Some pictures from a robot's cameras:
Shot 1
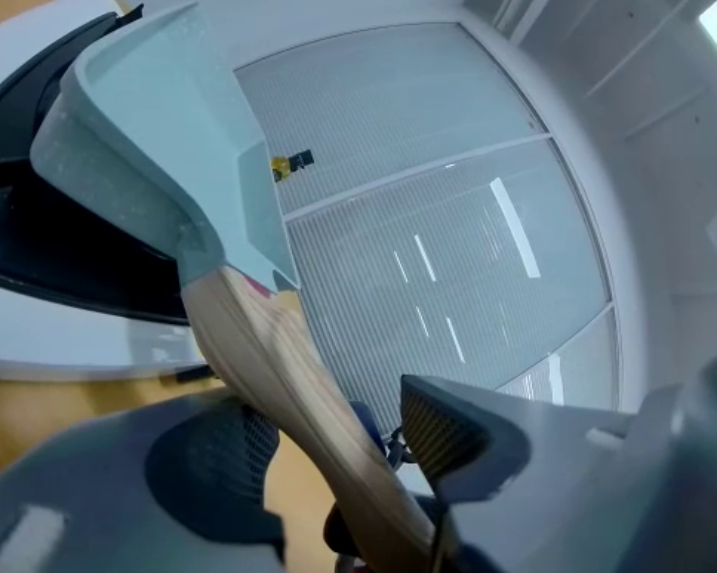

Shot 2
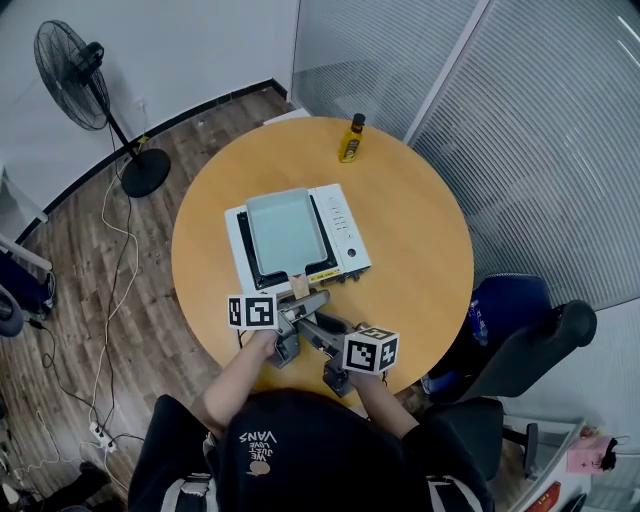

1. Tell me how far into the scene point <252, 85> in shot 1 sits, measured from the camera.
90.2 centimeters
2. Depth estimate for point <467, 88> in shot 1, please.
93.6 centimeters
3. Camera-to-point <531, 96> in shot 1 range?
92.9 centimeters
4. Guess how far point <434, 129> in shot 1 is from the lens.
92.4 centimeters
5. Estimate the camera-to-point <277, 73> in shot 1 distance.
90.8 centimeters
